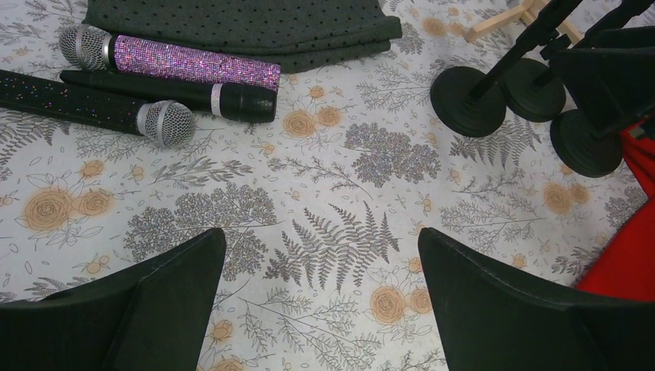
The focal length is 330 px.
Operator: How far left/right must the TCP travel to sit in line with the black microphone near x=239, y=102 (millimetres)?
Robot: Left 97 mm.
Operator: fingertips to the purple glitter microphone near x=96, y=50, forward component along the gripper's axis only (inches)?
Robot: 10.3 in.
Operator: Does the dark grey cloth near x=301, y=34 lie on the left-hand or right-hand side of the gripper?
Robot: Left.
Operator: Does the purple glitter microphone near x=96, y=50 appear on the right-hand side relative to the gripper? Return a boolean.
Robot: False
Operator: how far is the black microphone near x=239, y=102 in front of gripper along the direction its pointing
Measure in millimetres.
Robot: 229 mm.
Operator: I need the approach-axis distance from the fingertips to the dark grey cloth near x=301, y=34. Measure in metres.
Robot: 0.355 m.
